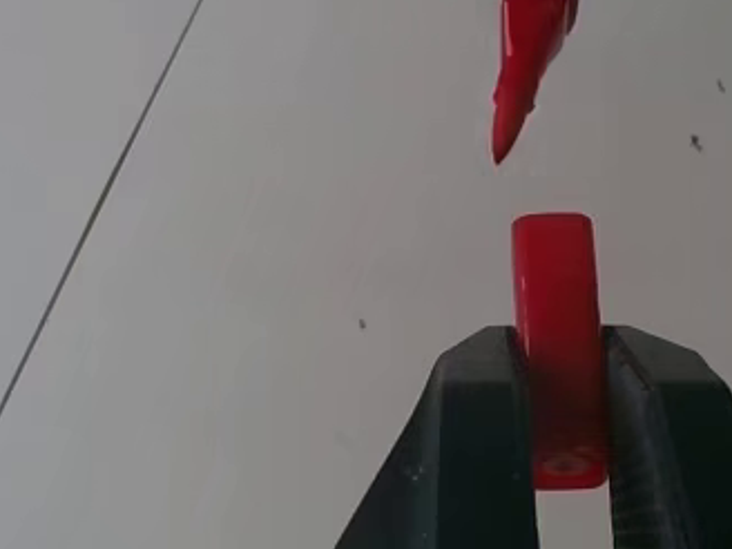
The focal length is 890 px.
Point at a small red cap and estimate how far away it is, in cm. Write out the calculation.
Pixel: (556, 289)
Opposite edges: (549, 216), (573, 487)
Apparent span = √((573 − 549)² + (487 − 216)²) = 272 px
Actual span ≈ 3.2 cm
Depth = focal length × actual span / apparent span = 890 × 3.2 / 272 = 10.5 cm
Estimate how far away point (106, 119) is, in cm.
28.4
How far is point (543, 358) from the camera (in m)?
0.10
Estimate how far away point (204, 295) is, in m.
0.23
